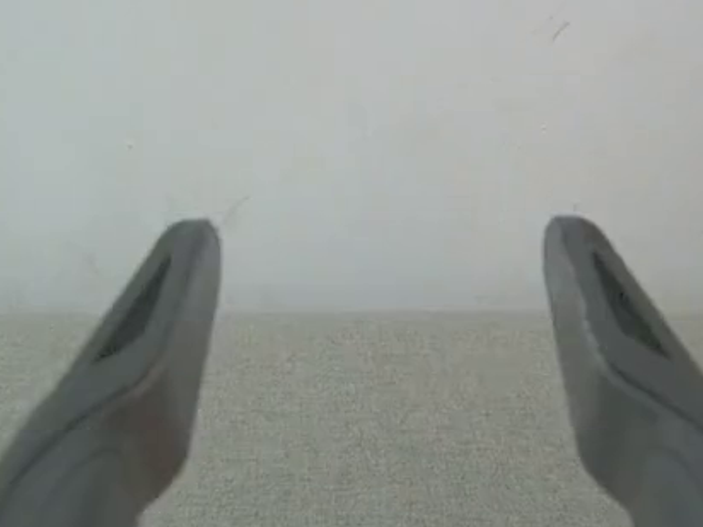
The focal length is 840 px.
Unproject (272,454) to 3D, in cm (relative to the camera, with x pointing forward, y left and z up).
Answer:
(34.6, 3.0, -7.2)

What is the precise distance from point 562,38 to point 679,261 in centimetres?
18.7

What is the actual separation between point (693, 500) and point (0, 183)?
53.4 centimetres

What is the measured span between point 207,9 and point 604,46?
235mm

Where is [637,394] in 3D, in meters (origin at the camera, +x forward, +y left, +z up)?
(0.074, -0.025, -0.011)

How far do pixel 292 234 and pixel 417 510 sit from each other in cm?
26.6

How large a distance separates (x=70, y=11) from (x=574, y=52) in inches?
11.53

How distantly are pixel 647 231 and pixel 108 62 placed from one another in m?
0.36

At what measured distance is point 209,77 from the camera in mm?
495

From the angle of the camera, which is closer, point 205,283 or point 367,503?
point 205,283

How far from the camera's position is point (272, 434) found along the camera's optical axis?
358 millimetres

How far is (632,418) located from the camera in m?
0.07

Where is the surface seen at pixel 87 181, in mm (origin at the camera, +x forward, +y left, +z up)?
(534, 163, 52)

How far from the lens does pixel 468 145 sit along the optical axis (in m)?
0.52

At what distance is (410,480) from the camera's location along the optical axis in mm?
331

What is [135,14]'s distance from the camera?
474mm

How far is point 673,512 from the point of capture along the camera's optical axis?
0.07 meters

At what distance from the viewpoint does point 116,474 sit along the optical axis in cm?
7.6

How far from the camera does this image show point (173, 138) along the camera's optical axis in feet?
1.70
